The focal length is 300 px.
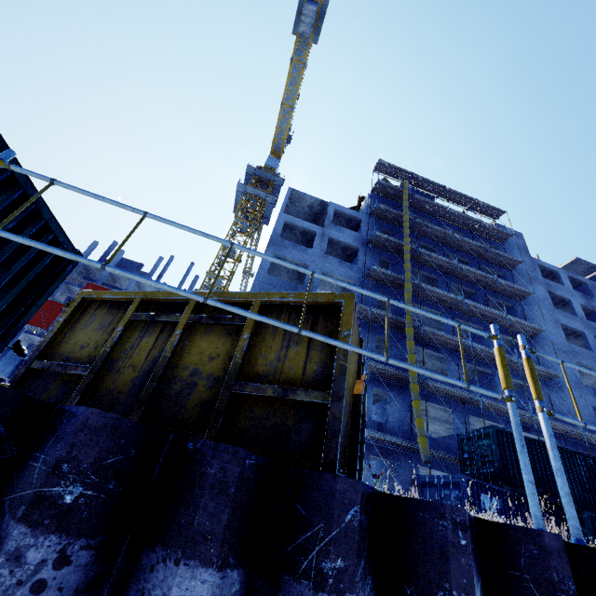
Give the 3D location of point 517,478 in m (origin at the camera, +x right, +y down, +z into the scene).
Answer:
(9.73, 8.00, 13.23)

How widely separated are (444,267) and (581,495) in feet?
58.4

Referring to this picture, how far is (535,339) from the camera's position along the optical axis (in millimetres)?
26375

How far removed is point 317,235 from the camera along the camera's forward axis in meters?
25.5

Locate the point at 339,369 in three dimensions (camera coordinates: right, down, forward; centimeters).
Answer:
(34, 59, 246)

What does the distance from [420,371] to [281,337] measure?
132cm

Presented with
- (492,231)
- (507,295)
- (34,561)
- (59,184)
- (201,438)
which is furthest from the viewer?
(492,231)

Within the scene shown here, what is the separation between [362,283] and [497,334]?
71.0 feet

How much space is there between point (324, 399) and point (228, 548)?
140 centimetres

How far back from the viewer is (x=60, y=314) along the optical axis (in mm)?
40375

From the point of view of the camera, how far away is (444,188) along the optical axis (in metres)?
33.5

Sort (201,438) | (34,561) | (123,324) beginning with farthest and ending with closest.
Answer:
(123,324)
(201,438)
(34,561)

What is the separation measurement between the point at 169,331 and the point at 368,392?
17.7 m

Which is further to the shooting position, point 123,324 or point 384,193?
point 384,193

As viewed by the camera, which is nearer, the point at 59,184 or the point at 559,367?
the point at 59,184

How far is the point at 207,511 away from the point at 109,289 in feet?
155

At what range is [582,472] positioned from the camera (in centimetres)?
1416

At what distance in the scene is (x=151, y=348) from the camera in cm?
317

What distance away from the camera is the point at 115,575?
39.2 inches

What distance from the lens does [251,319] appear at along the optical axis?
3.02 meters

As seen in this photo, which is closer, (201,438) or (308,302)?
(201,438)

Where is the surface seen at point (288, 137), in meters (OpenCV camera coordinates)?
(-1.80, -29.58, 54.88)

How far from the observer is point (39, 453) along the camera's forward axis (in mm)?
1064
